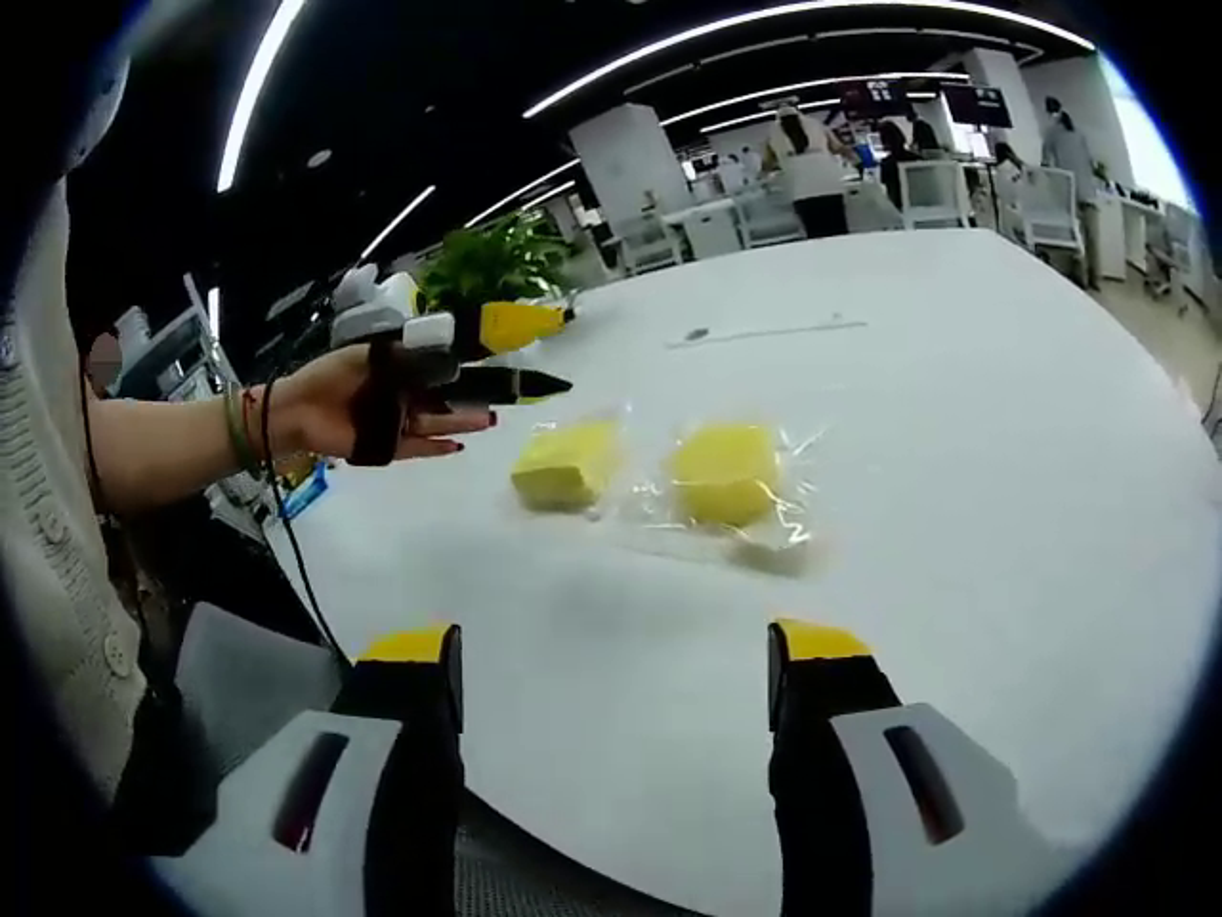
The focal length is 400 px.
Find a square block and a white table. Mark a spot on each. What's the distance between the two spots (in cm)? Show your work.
Square block: pixel (564, 463), depth ≈ 35.6 cm
White table: pixel (955, 442), depth ≈ 23.0 cm
Gap in the image plane ≈ 31.0 cm
Depth gap = 35.6 - 23.0 = 12.6 cm
Total distance = √(gap in the image plane² + depth gap²) = √(31.0² + 12.6²) = 33.5 cm
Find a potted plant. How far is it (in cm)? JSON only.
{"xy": [501, 262], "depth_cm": 74.3}
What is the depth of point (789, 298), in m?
0.576
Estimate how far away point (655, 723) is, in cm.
18.2
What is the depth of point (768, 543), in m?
0.249
